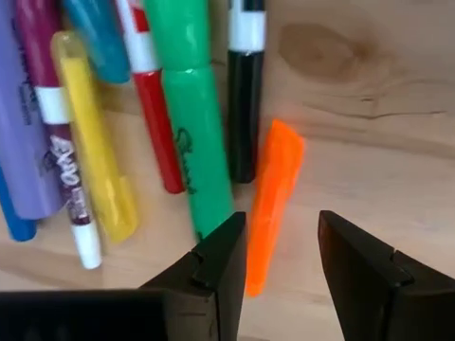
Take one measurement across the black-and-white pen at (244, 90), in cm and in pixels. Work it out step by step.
True size ≈ 1.0 cm
Edge pixels: (228, 90), (261, 91)
Apparent size = √((261 - 228)² + (91 - 90)²) = 33 px
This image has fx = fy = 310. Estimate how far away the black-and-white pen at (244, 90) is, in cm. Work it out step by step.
Depth = focal length · true size / apparent size = 310 · 1.0 / 33 = 9.4 cm
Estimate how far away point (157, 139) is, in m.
0.109
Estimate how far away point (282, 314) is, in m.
0.163
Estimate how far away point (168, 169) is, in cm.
11.5
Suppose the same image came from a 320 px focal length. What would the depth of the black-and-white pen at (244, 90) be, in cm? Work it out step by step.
Depth = focal length · true size / apparent size = 320 · 1.0 / 33 = 9.7 cm
